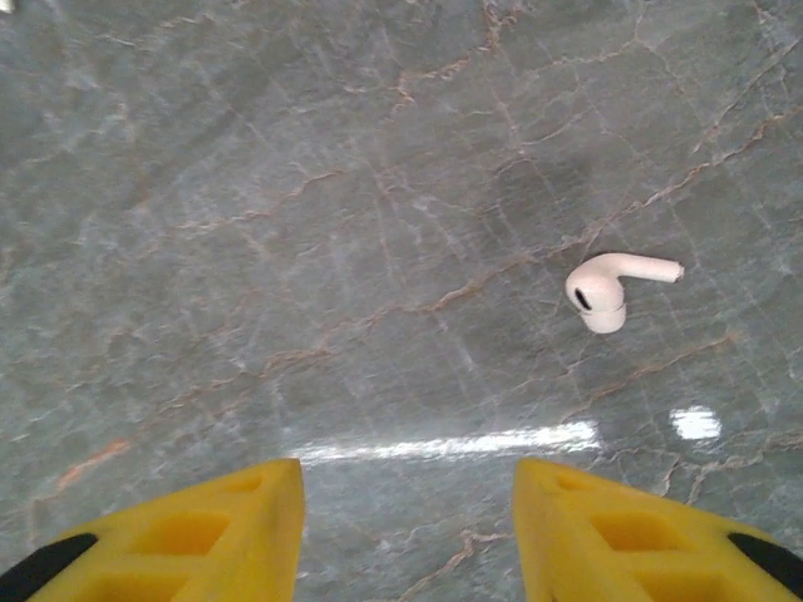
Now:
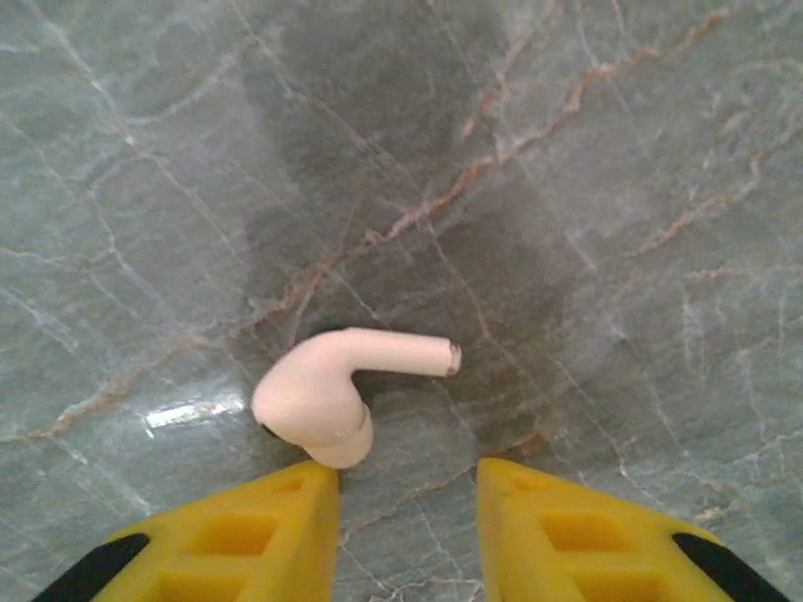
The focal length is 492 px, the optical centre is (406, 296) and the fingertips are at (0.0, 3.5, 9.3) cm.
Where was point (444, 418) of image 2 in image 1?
[666, 319]
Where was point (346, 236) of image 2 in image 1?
[622, 203]
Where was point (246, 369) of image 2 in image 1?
[552, 276]
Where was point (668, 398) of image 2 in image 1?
out of view
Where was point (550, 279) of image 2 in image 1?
[740, 232]
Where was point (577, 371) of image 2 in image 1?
[757, 295]
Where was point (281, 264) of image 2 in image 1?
[584, 217]
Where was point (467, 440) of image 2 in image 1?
[679, 337]
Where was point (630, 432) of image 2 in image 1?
[796, 343]
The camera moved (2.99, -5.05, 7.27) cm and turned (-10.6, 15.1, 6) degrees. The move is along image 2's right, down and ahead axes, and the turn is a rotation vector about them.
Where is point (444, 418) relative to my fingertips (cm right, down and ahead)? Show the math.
Same point in image 1: (666, 319)
Lens distortion: small
Corrected for the turn = (666, 319) rotated by (10.6, -15.1, -6) degrees = (516, 211)
Parallax in y = 211 − 418 = -207 px
Pixels from centre = 211 − 296 = -85 px
Depth = (focal length × move down − pixels from centre × move ahead) ÷ parallax = (492 × (-5.05) − (-85) × 7.27) ÷ (-207) = (-2484.6 − (-617.95)) ÷ (-207) = -1866.65 ÷ (-207) = 9.0 cm
Right of the camera = (x − centre x) × depth ÷ focal length = (444 − 406) × 9.0 ÷ 492 = 0.7 cm
Down from the camera = (y − centre y) × depth ÷ focal length = (418 − 296) × 9.0 ÷ 492 = 2.2 cm
Offset = (right, down, depth) − fingertips = (0.7, 2.2, 9.0) − (0.0, 3.5, 9.3) = (0.7, -1.3, -0.3) cm
Is that point where the fingertips would close? maybe
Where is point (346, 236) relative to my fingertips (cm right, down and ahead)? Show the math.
Same point in image 1: (622, 203)
Lens distortion: small
Corrected for the turn = (622, 203) rotated by (10.6, -15.1, -6) degrees = (473, 99)
Parallax in y = 99 − 236 = -137 px
Pixels from centre = 99 − 296 = -197 px
Depth = (focal length × move down − pixels from centre × move ahead) ÷ parallax = (492 × (-5.05) − (-197) × 7.27) ÷ (-137) = (-2484.6 − (-1432.19)) ÷ (-137) = -1052.41 ÷ (-137) = 7.7 cm
Right of the camera = (x − centre x) × depth ÷ focal length = (346 − 406) × 7.7 ÷ 492 = -0.9 cm
Down from the camera = (y − centre y) × depth ÷ focal length = (236 − 296) × 7.7 ÷ 492 = -0.9 cm
Offset = (right, down, depth) − fingertips = (-0.9, -0.9, 7.7) − (0.0, 3.5, 9.3) = (-0.9, -4.4, -1.6) cm
Is that point where the fingertips would close? no
